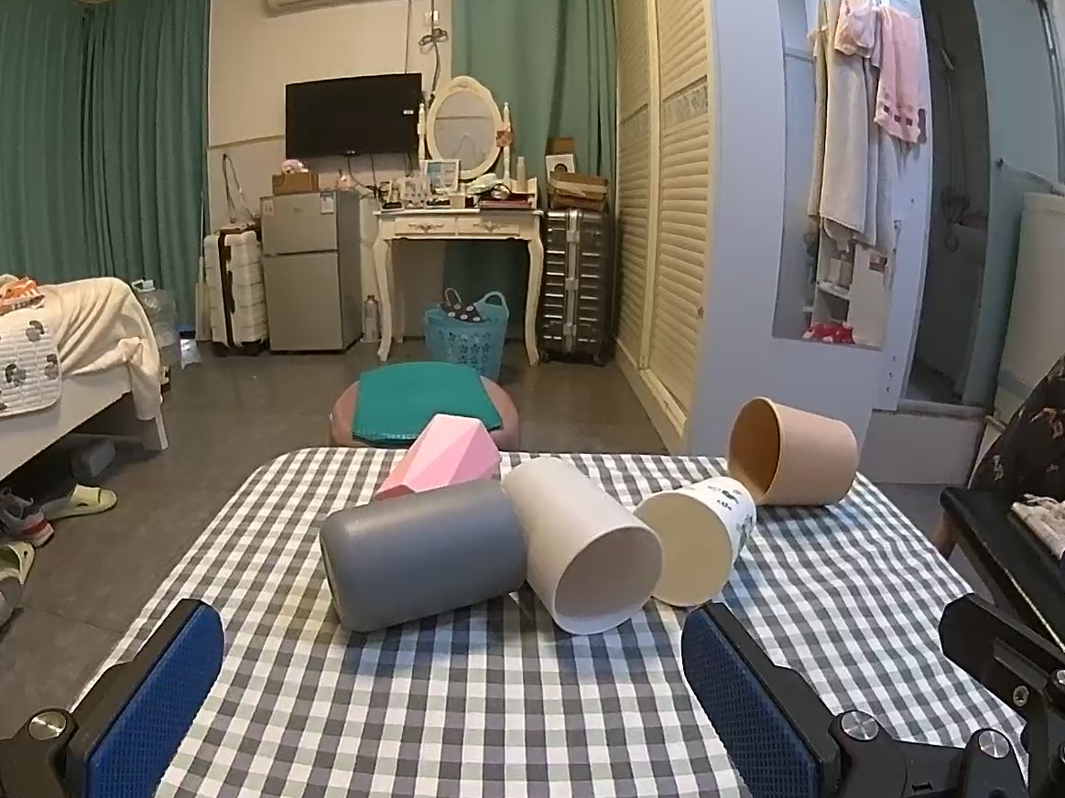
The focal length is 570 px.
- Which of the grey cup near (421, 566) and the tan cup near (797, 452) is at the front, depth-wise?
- the grey cup
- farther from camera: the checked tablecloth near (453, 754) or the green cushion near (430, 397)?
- the green cushion
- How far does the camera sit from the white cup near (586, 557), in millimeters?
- 275 mm
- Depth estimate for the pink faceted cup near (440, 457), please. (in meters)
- 0.390 m
